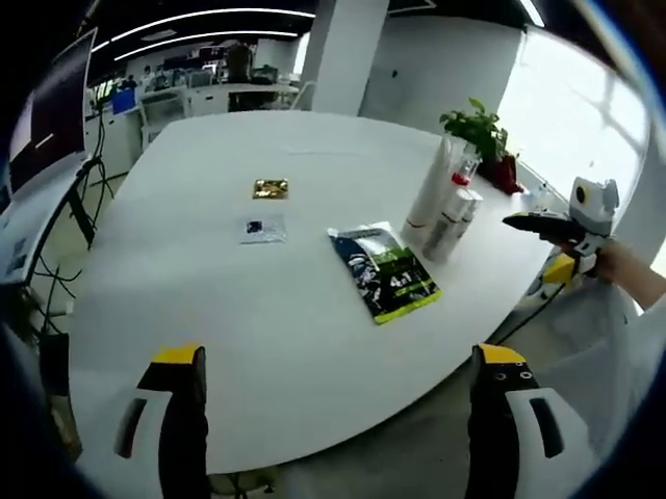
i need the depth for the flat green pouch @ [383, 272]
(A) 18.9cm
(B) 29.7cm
B

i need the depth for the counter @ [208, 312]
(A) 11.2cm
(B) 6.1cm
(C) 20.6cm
C

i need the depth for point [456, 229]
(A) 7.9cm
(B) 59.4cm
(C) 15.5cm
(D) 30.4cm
D

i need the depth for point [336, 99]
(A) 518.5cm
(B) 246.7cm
B

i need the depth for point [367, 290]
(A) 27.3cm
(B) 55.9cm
A

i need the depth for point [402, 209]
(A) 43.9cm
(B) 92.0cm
A

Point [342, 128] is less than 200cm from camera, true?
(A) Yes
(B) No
A

